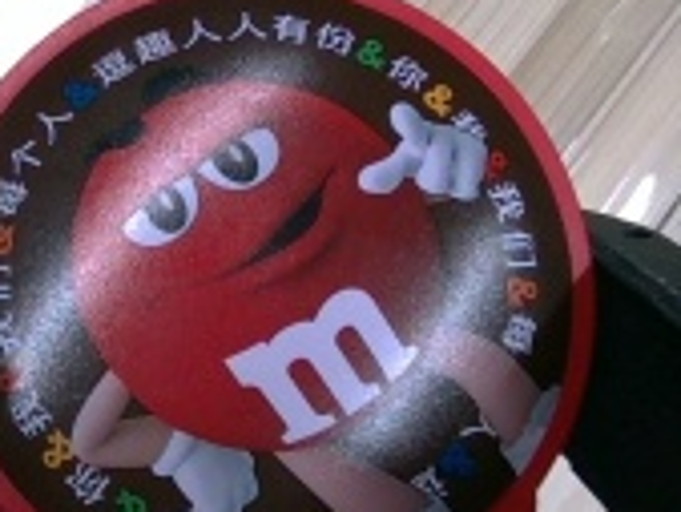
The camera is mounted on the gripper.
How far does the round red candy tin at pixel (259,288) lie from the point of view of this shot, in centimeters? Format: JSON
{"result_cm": 7.3}
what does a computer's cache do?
keeps frequently used data close for faster access
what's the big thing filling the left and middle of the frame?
a round lid or tin with a cartoon candy character
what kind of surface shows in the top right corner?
pale, streaky wood-look surface
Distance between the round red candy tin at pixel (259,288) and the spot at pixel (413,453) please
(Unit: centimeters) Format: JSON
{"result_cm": 1.8}
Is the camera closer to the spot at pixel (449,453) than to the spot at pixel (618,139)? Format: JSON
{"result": true}
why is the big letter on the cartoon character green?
it isn't, the letter is white
